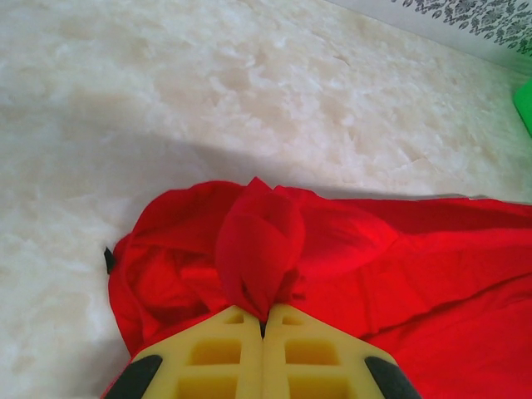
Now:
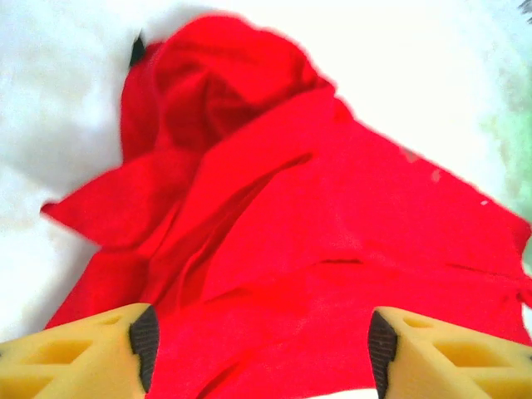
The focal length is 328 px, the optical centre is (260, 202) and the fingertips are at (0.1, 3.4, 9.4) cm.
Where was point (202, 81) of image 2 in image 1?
[167, 258]
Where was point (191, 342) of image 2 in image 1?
out of view
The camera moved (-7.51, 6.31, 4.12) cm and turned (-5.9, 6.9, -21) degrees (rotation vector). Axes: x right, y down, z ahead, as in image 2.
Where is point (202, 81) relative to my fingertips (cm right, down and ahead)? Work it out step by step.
In image 1: (167, 258)
Lens distortion: small
With the camera's turn undone = (167, 258) rotated by (5.9, -6.9, 21) degrees = (116, 181)
Shift in y = 181 − 81 = 100 px
Pixels from centre = 181 − 202 = -21 px
Depth = (focal length × move down − pixels from centre × move ahead) / shift = (328 × 6.31 − (-21) × 4.12) / 100 = (2069.68 − (-86.52)) / 100 = 2156.2 / 100 = 21.6 cm
Right of the camera = (x − centre x) × depth / focal length = (202 − 260) × 21.6 / 328 = -3.8 cm
Down from the camera = (y − centre y) × depth / focal length = (81 − 202) × 21.6 / 328 = -8.0 cm
Offset = (right, down, depth) − fingertips = (-3.8, -8.0, 21.6) − (0.1, 3.4, 9.4) = (-3.9, -11.4, 12.2) cm
If I closed now, would that point be between the fingertips? no
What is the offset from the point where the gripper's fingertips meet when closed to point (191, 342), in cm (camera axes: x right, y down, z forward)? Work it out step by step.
In image 1: out of view, so can't triangulate
Depth ≈ 18.6 cm
Right of the camera = (x − centre x) × depth / focal length = (191 − 260) × 18.6 / 328 = -3.9 cm
Down from the camera = (y − centre y) × depth / focal length = (342 − 202) × 18.6 / 328 = 7.9 cm
Offset = (right, down, depth) − fingertips = (-3.9, 7.9, 18.6) − (0.1, 3.4, 9.4) = (-4.0, 4.5, 9.2) cm
If I closed now, would that point be between the fingertips? no
